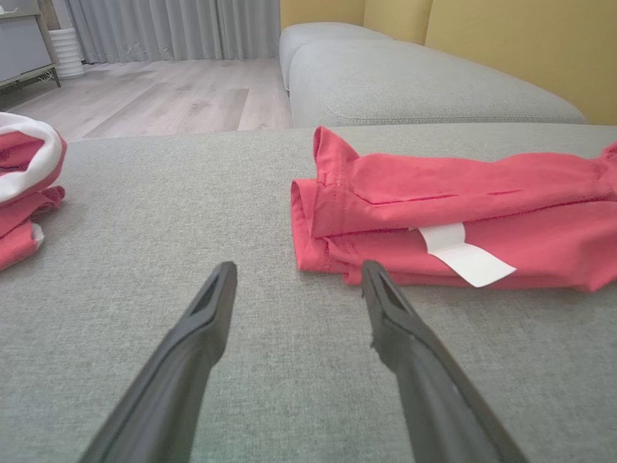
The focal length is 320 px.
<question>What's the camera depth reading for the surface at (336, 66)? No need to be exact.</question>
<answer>around 86 centimeters</answer>
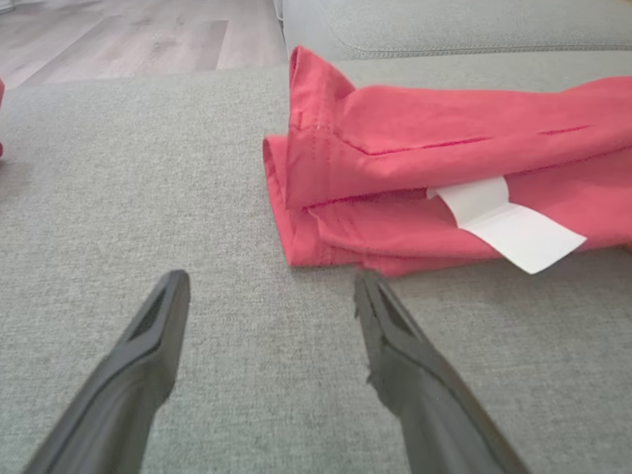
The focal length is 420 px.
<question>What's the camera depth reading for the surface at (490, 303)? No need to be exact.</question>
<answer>around 16 centimeters</answer>
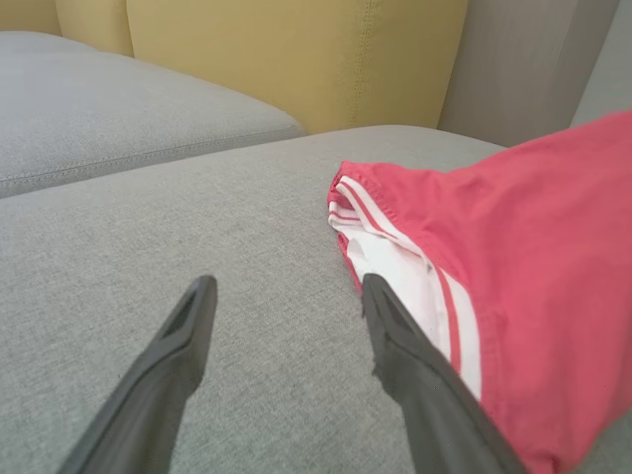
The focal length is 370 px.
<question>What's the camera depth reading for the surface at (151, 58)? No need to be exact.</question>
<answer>around 121 centimeters</answer>
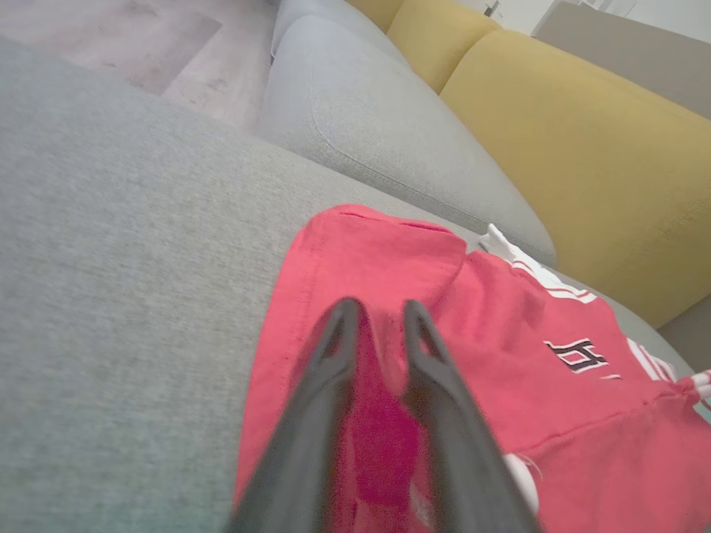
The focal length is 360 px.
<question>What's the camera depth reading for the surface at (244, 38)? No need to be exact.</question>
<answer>around 190 centimeters</answer>
